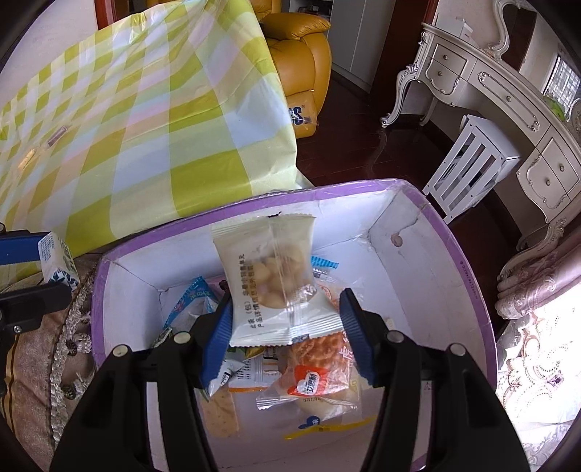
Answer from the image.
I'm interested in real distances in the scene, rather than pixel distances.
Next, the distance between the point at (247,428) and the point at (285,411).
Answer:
47 mm.
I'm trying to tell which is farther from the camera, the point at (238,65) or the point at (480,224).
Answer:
The point at (480,224).
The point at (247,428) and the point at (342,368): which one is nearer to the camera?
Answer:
The point at (342,368).
